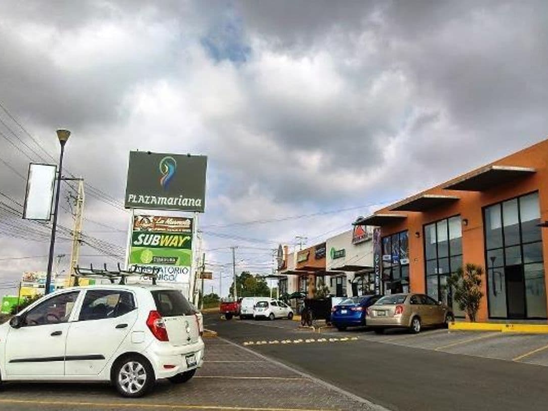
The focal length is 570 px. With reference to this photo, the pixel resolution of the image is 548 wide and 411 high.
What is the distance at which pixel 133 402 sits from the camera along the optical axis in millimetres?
7785

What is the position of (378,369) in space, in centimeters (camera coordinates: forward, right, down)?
(1179, 215, 338)

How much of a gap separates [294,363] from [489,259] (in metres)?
14.0

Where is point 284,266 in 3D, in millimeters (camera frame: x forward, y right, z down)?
(62877, 1161, 6711)

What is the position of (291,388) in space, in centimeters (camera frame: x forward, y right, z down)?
(909, 27, 291)

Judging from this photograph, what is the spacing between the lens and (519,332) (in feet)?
61.4

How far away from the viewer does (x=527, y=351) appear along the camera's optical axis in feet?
46.8

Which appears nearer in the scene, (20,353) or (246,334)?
(20,353)

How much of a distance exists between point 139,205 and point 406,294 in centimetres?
1171

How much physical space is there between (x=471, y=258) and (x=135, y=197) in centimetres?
1490

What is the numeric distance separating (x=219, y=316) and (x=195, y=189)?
33.5 meters

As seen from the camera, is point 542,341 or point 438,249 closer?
point 542,341

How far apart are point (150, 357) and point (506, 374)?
22.5 ft

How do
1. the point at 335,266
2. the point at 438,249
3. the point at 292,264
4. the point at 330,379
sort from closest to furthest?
1. the point at 330,379
2. the point at 438,249
3. the point at 335,266
4. the point at 292,264

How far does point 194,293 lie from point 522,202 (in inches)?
807

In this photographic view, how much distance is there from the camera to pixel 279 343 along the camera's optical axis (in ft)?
61.1

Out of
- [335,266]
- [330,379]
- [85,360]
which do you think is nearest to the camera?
[85,360]

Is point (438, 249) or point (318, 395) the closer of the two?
point (318, 395)

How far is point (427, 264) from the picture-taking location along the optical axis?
2931 cm

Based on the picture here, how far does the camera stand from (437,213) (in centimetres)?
2860

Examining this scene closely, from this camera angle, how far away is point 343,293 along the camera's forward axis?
145 ft

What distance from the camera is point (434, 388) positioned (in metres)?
9.26

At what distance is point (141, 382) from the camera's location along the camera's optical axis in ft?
26.7
